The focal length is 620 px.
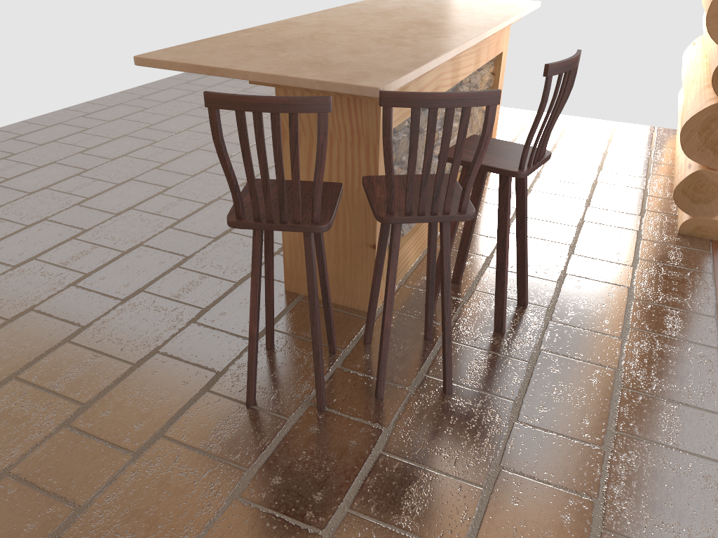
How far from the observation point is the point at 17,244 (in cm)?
386

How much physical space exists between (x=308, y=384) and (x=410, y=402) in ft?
1.51

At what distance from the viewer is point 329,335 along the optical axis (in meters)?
2.88

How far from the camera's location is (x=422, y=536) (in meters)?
2.09

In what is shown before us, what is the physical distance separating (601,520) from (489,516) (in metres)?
0.39

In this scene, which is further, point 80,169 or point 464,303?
point 80,169

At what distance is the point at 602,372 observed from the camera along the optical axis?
2868mm

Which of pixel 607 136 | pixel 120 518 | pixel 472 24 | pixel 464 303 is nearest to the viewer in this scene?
pixel 120 518

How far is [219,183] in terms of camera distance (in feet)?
15.7

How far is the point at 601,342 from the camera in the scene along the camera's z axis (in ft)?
10.1

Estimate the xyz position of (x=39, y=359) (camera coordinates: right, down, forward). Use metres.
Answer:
(-1.48, 0.42, 2.87)

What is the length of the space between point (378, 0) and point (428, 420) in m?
3.42

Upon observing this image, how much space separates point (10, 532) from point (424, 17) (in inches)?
137

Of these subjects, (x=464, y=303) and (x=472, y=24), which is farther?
(x=472, y=24)

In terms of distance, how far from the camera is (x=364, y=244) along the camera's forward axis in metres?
3.08

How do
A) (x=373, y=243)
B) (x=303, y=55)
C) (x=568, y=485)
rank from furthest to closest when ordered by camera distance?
(x=373, y=243)
(x=303, y=55)
(x=568, y=485)

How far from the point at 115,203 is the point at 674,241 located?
3824mm

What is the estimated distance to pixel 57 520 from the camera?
212cm

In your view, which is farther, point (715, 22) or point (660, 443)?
point (715, 22)

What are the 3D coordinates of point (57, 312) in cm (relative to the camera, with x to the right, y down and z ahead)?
(-156, 23, 321)

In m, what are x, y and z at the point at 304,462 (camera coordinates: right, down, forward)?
(-0.21, 0.74, 2.36)

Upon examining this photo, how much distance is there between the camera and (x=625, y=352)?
3.00 m

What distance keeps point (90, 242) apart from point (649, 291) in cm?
336
